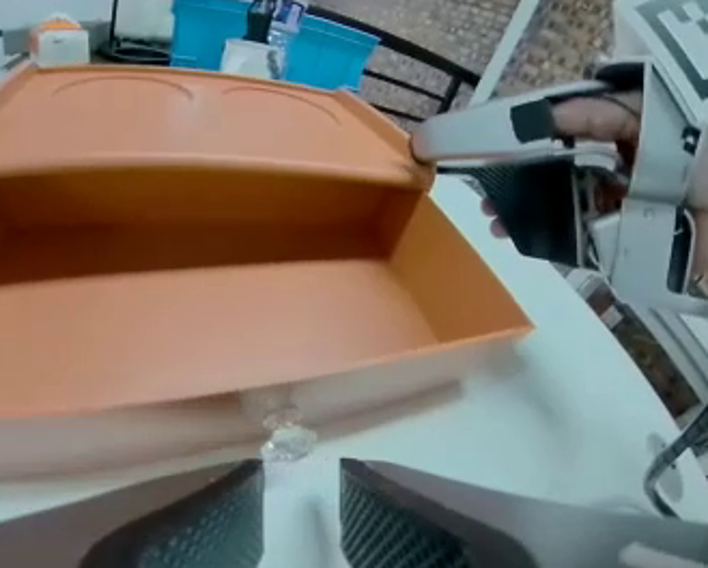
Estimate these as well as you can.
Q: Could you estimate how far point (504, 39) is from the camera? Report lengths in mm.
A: Maybe 1731 mm.
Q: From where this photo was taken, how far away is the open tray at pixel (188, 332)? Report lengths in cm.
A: The camera is 12.9 cm from the open tray at pixel (188, 332).
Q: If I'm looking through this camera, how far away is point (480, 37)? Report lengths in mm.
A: The depth is 1989 mm.
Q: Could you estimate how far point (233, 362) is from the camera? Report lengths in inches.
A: Estimated at 5.1 in.
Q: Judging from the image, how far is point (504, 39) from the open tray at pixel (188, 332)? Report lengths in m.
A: I get 2.467 m.
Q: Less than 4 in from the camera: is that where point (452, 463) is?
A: no
